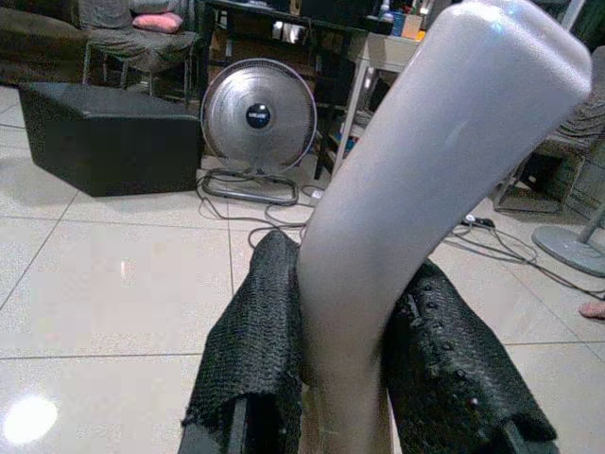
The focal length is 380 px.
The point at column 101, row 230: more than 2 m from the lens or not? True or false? False
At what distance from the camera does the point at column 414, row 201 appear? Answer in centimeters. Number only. 6.2
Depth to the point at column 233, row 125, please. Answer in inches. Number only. 53.4
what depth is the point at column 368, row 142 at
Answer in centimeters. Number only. 6.6
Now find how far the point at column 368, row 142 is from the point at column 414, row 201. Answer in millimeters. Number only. 13
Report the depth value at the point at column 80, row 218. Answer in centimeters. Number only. 114.4
